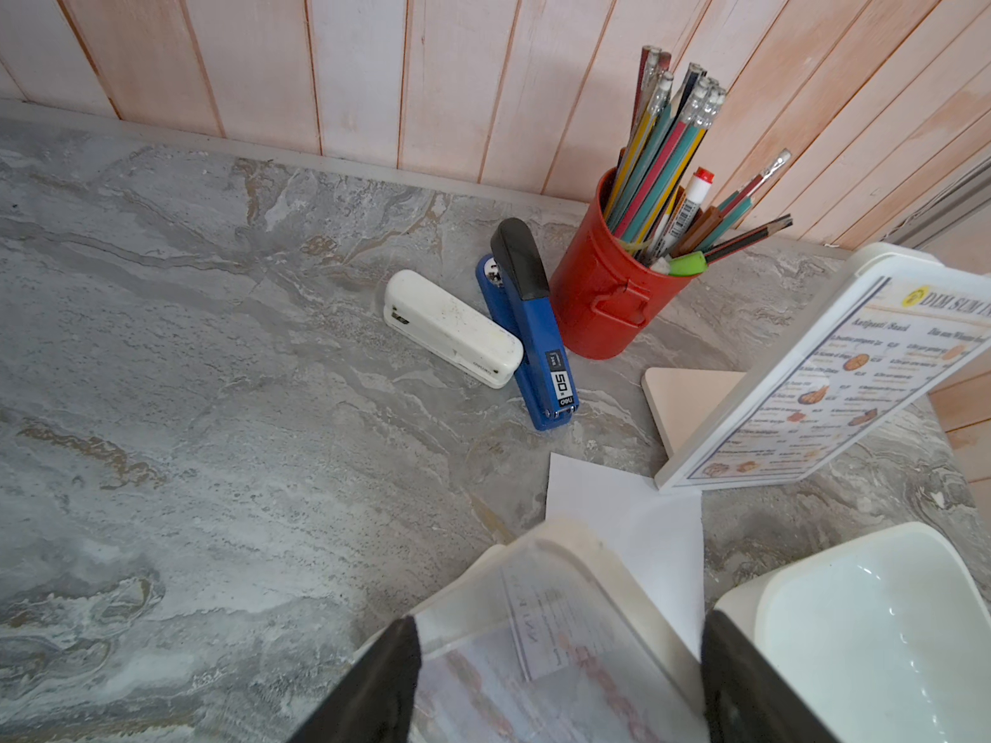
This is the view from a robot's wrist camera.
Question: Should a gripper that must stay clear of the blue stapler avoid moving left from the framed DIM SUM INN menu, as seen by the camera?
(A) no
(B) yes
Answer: B

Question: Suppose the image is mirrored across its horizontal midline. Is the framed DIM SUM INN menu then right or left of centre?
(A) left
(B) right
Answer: B

